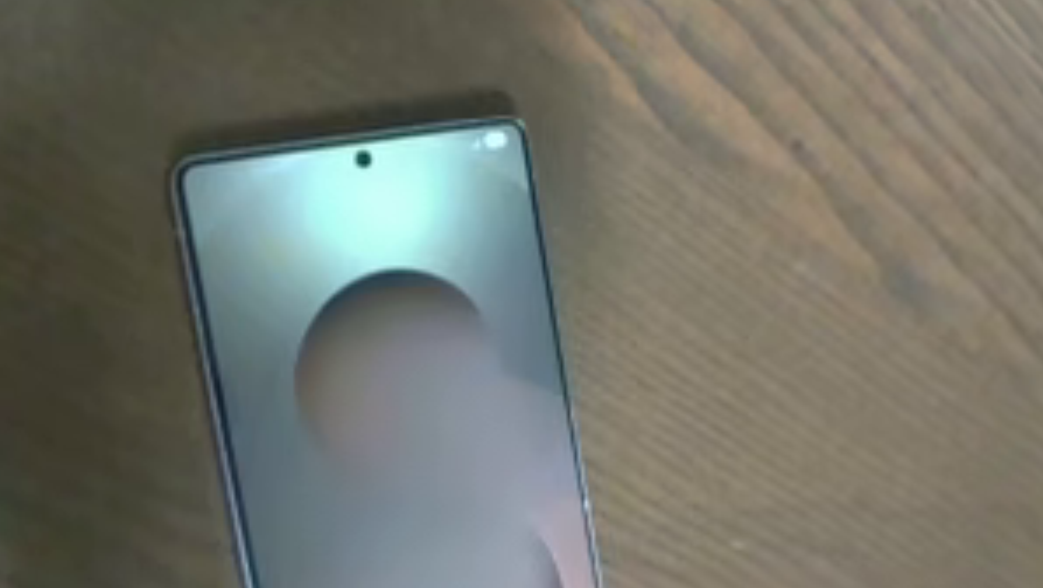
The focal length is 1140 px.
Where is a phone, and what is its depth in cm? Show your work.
Location: (365, 260)
Edges: (240, 548), (582, 490)
Span in pixels = sqrt((582 - 240)**2 + (548 - 490)**2) = 347 px
Physical span ~ 7.5 cm
Distance from the camera = focal length * physical span / span in pixels = 1140 * 7.5 / 347 = 24.6 cm
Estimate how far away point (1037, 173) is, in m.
0.351
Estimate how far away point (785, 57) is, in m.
0.301
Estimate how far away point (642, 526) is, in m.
0.276
